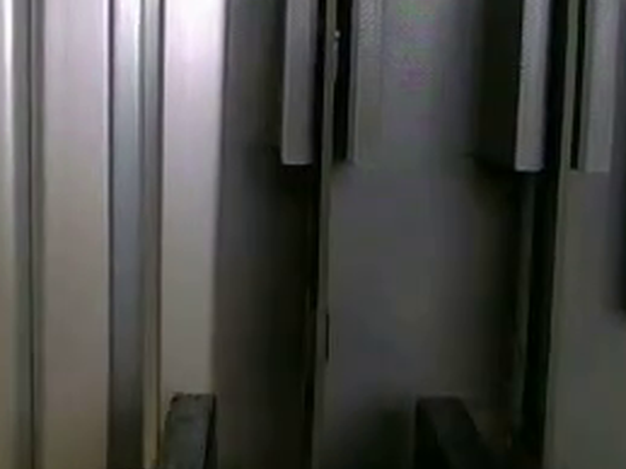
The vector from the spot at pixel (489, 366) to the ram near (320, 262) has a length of 3.7 cm.
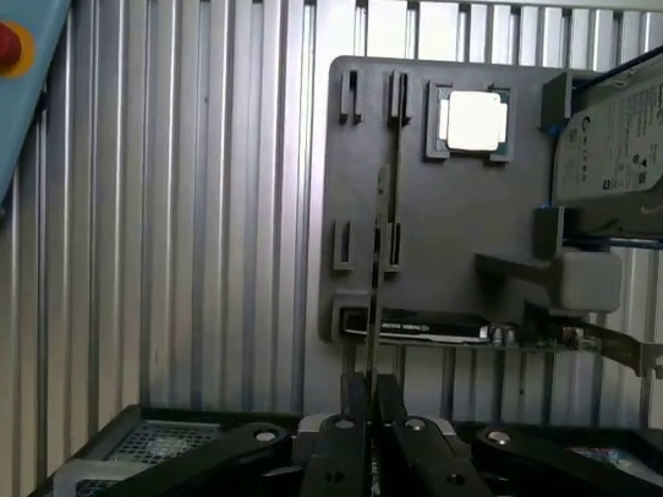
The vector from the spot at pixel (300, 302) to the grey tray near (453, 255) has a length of 12.3 cm.
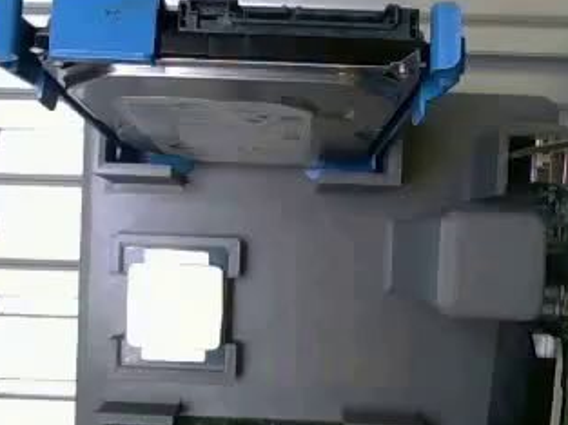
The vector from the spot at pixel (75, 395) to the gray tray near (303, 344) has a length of 11.3 cm.
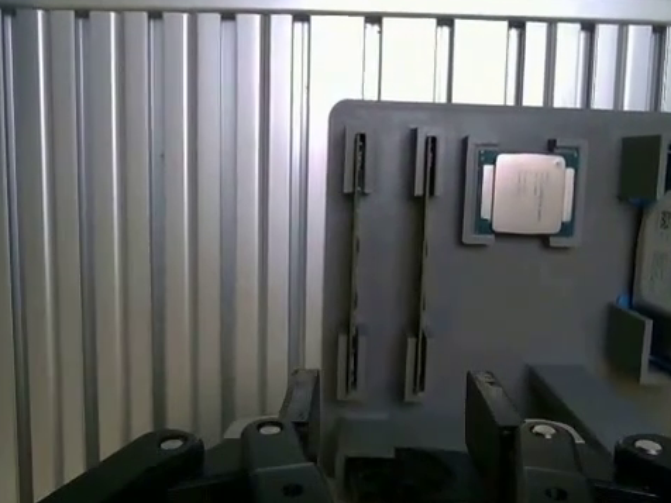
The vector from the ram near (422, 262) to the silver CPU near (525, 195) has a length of 6.5 cm.
